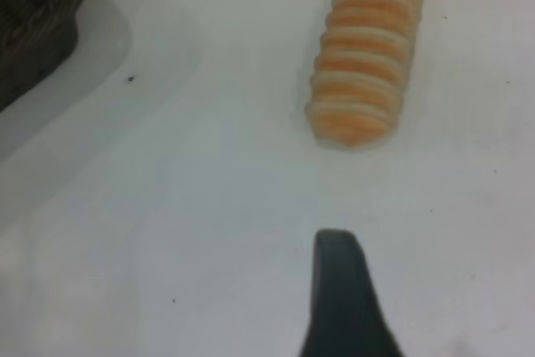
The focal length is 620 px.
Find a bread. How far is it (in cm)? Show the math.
Position in the image: (367, 49)
Endpoints: (319, 39), (412, 61)
Span in pixels = √((412 − 319)² + (61 − 39)²) = 96 px
Actual span ≈ 6.5 cm
Depth = focal length × actual span / span in pixels = 620 × 6.5 / 96 = 42.0 cm
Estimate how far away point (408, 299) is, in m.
0.396
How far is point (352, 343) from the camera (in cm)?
8.6
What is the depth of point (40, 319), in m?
0.430
